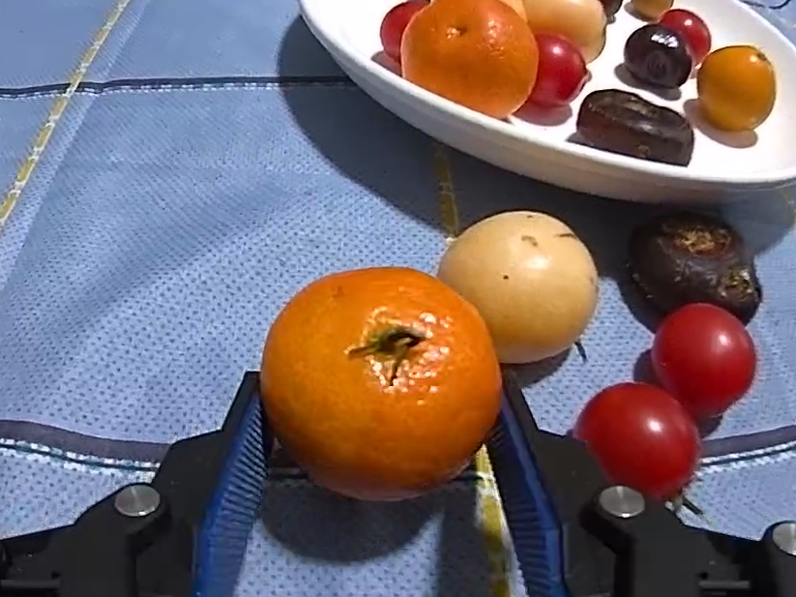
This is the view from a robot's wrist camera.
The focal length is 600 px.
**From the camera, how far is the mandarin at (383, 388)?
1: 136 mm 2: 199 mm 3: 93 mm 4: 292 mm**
3

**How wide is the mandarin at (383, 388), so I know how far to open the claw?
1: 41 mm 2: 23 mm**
1

